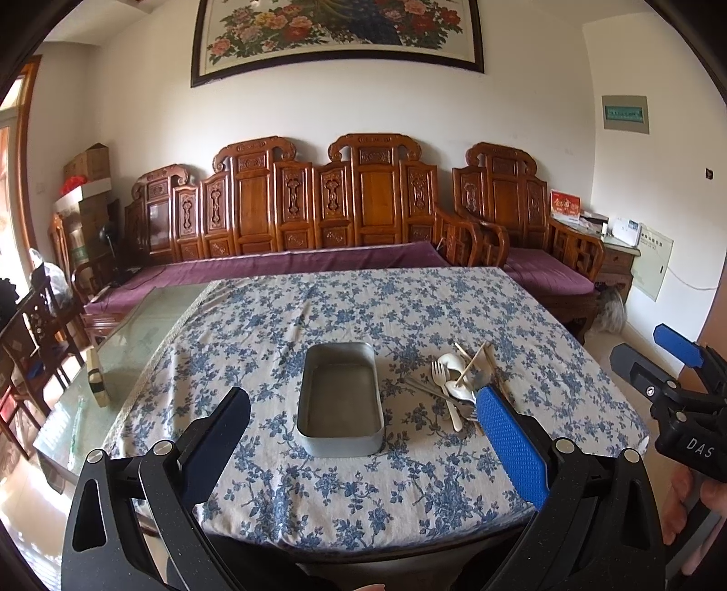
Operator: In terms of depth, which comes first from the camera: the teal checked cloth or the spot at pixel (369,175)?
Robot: not in view
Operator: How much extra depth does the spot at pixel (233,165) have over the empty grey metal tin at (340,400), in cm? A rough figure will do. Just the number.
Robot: 89
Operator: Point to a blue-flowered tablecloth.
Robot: (318,318)
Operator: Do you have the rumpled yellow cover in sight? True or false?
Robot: false
